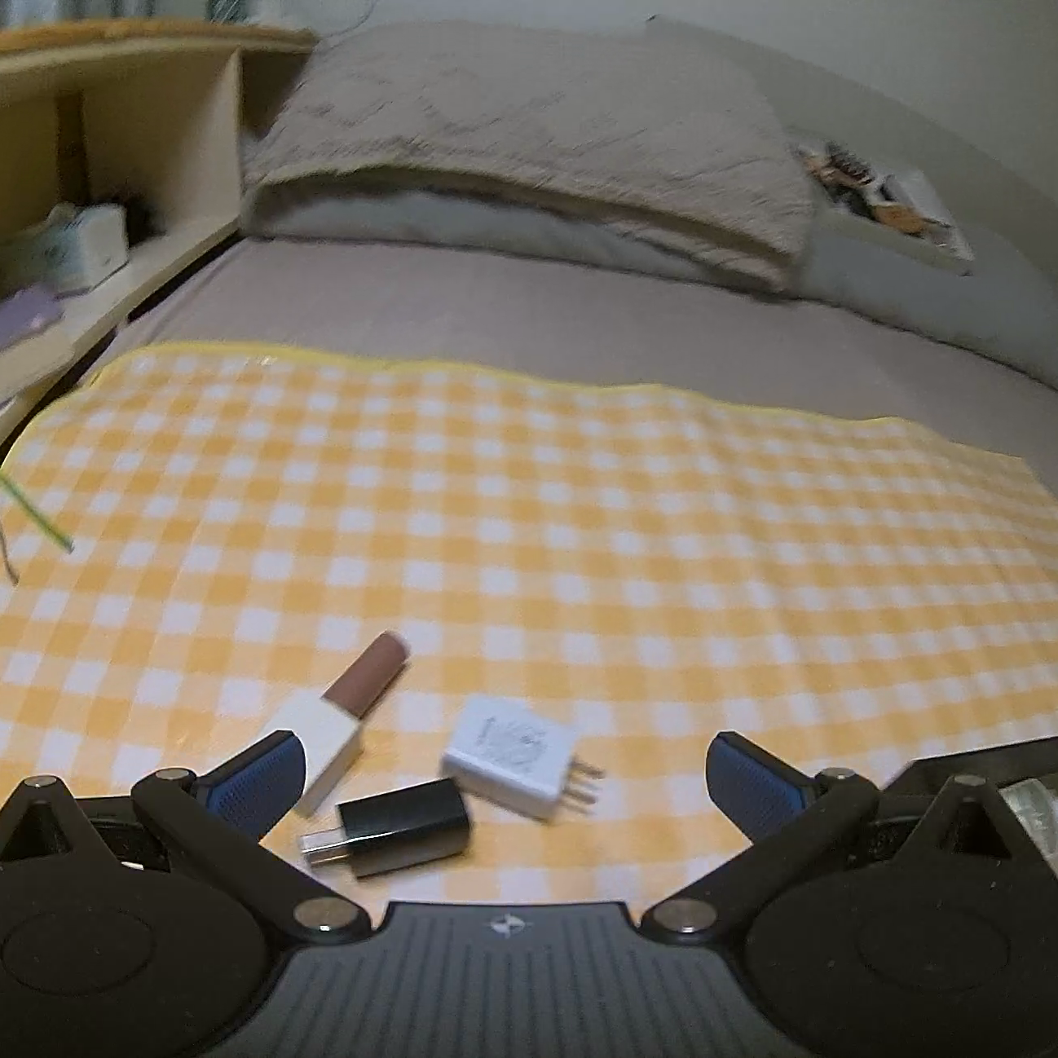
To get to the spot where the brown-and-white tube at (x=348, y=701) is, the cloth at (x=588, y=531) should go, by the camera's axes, 112 mm left, 80 mm down and 117 mm back.
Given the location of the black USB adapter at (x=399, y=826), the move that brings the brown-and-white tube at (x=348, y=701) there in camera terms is 28 mm right, 35 mm down and 45 mm back.
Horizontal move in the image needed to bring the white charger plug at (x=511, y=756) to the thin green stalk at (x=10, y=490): left.
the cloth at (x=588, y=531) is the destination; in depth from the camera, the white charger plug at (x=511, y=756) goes farther
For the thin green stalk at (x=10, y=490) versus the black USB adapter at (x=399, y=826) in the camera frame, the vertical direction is up.
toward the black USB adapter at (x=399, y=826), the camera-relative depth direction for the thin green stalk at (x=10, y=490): closer
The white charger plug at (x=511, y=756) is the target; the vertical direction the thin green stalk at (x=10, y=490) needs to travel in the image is down.
